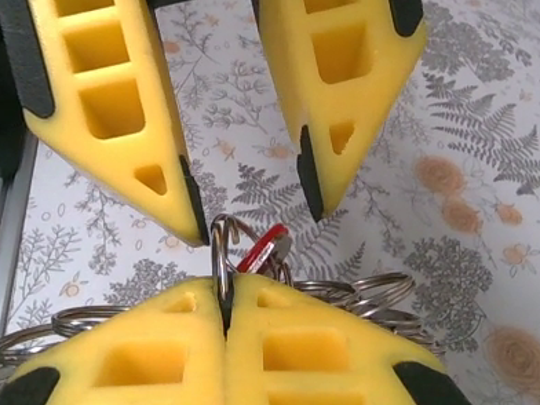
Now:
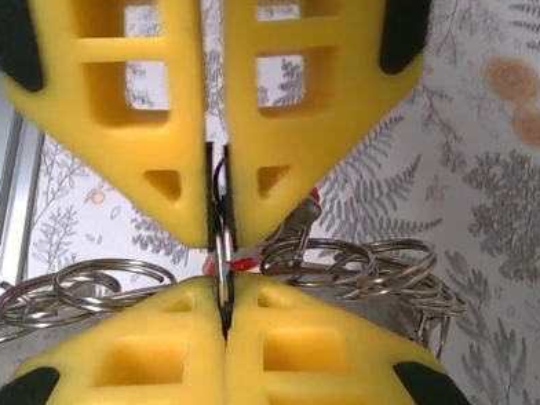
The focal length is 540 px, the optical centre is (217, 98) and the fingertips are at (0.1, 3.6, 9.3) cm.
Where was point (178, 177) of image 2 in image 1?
[161, 170]
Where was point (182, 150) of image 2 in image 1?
[162, 146]
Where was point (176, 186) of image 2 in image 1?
[161, 179]
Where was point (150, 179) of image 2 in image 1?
[139, 177]
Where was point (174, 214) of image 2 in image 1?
[163, 202]
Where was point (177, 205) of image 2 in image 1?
[164, 196]
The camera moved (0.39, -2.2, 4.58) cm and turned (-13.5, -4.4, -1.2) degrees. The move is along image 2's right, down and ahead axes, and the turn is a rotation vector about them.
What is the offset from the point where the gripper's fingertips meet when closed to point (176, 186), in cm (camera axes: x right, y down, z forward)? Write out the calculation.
Match in image 1: (161, 179)
Lens distortion: small
Corrected for the turn = (161, 179) rotated by (13.5, 4.4, 1.2) degrees = (203, 50)
Parallax in y = 50 − 186 = -136 px
Pixels from centre = 50 − 98 = -48 px
Depth = (focal length × move down − pixels from centre × move ahead) ÷ parallax = (540 × (-2.2) − (-48) × 4.58) ÷ (-136) = (-1188 − (-219.84)) ÷ (-136) = -968.16 ÷ (-136) = 7.1 cm
Right of the camera = (x − centre x) × depth ÷ focal length = (176 − 217) × 7.1 ÷ 540 = -0.5 cm
Down from the camera = (y − centre y) × depth ÷ focal length = (186 − 98) × 7.1 ÷ 540 = 1.2 cm
Offset = (right, down, depth) − fingertips = (-0.5, 1.2, 7.1) − (0.1, 3.6, 9.3) = (-0.6, -2.4, -2.2) cm
Is that point where the fingertips would close? no
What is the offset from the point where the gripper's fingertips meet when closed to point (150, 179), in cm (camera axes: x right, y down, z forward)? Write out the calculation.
Match in image 1: (139, 177)
Lens distortion: small
Corrected for the turn = (139, 177) rotated by (13.5, 4.4, 1.2) degrees = (181, 48)
Parallax in y = 48 − 179 = -131 px
Pixels from centre = 48 − 98 = -50 px
Depth = (focal length × move down − pixels from centre × move ahead) ÷ parallax = (540 × (-2.2) − (-50) × 4.58) ÷ (-131) = (-1188 − (-229)) ÷ (-131) = -959 ÷ (-131) = 7.3 cm
Right of the camera = (x − centre x) × depth ÷ focal length = (150 − 217) × 7.3 ÷ 540 = -0.9 cm
Down from the camera = (y − centre y) × depth ÷ focal length = (179 − 98) × 7.3 ÷ 540 = 1.1 cm
Offset = (right, down, depth) − fingertips = (-0.9, 1.1, 7.3) − (0.1, 3.6, 9.3) = (-1.0, -2.5, -2.0) cm
Is that point where the fingertips would close? no
